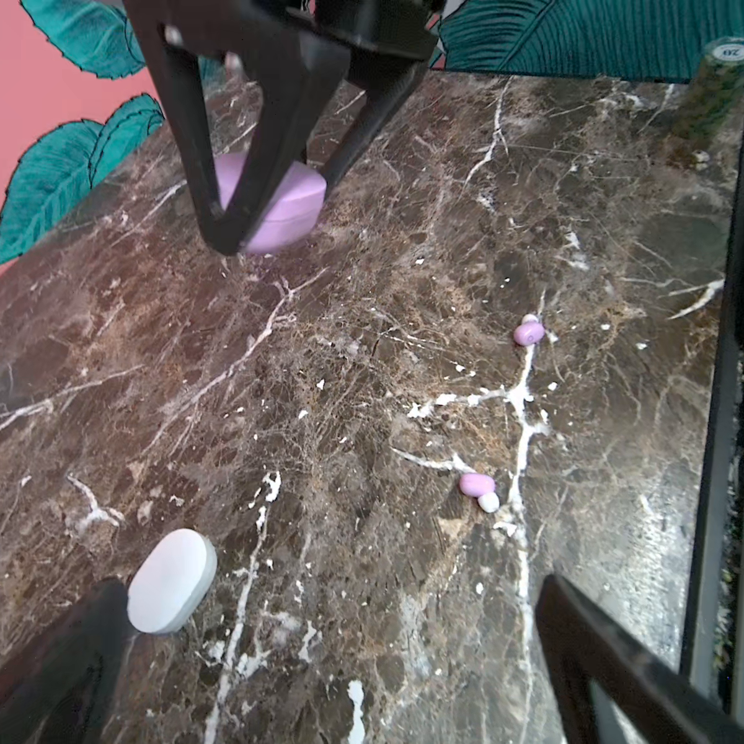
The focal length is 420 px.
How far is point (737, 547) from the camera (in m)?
0.241
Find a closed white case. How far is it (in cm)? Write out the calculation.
Pixel: (173, 581)
Endpoints: (142, 563), (199, 603)
Size in pixels = sqrt((199 - 142)^2 + (603 - 563)^2) = 70 px
Real size ≈ 4.5 cm
Distance from the camera = focal length * real size / size in pixels = 420 * 4.5 / 70 = 27.0 cm
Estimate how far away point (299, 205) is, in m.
0.172
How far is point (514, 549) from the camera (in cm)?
25.8
